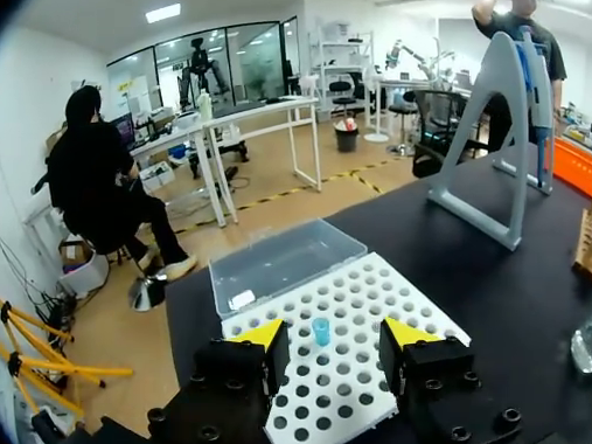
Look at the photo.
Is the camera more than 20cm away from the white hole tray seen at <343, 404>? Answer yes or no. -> No
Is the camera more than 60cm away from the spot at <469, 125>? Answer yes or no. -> No
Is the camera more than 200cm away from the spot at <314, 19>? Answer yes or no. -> Yes
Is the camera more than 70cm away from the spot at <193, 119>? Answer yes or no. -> Yes
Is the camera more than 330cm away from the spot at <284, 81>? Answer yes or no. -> Yes
